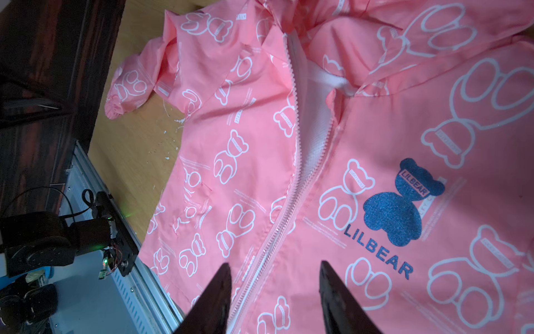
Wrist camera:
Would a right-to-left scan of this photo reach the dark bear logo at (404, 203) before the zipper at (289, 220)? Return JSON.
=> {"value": "yes"}
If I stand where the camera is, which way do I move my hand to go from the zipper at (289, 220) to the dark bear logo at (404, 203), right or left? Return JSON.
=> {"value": "right"}
